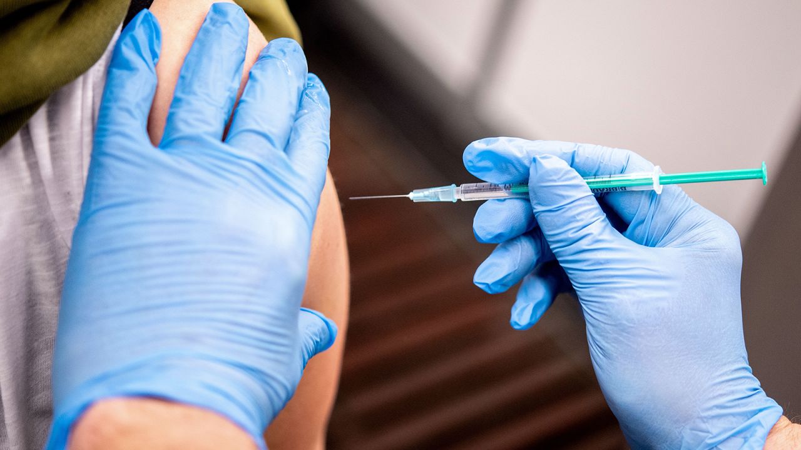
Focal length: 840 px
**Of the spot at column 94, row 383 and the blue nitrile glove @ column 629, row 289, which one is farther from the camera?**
The blue nitrile glove @ column 629, row 289

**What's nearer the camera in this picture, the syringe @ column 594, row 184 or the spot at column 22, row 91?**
The spot at column 22, row 91

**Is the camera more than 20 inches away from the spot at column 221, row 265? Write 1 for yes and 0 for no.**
0

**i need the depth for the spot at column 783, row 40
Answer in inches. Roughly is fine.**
18 inches

